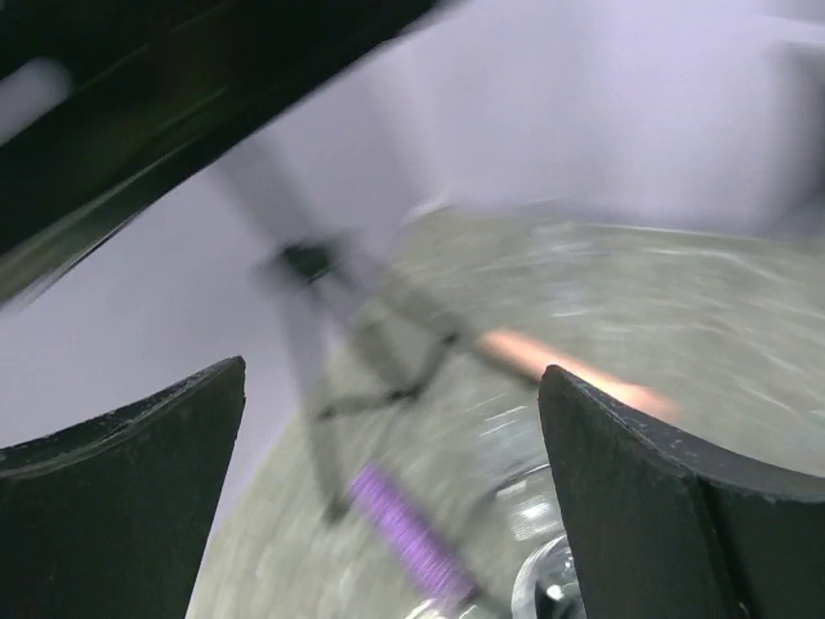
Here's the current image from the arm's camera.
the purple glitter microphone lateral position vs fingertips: 2.8cm to the right.
